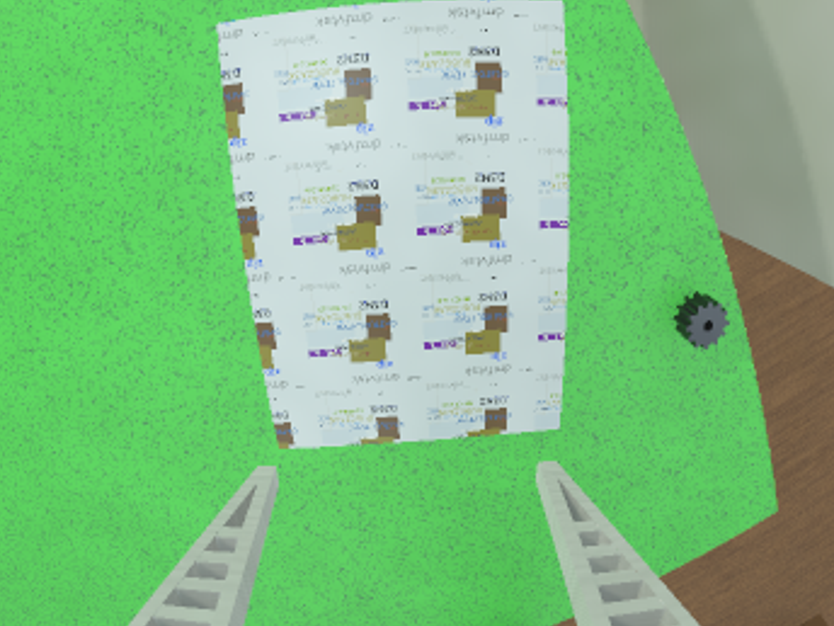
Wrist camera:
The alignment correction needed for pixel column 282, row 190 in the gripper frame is 75 millimetres to the left and 38 millimetres up.
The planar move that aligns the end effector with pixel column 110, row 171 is 192 millimetres to the left and 59 millimetres up.
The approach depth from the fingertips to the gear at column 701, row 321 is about 210 millimetres.
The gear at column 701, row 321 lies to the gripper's right.
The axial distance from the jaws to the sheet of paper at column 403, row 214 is 229 millimetres.
